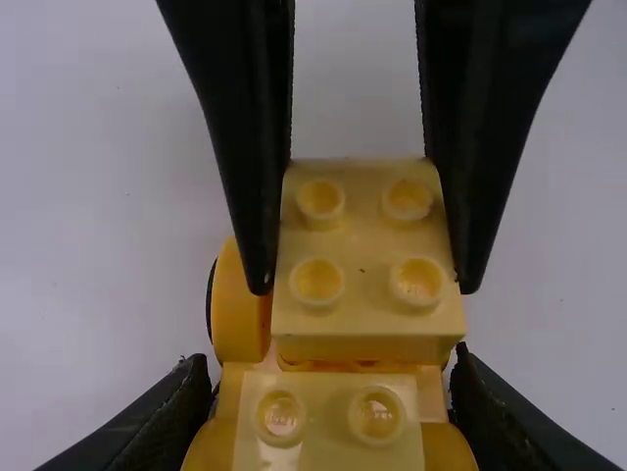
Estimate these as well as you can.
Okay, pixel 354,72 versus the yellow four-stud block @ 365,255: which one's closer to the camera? The yellow four-stud block @ 365,255
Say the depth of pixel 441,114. About 7.2cm
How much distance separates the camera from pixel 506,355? About 10.8cm
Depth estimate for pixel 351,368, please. About 7.3cm
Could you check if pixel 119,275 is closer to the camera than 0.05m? No
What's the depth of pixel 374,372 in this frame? About 7.2cm
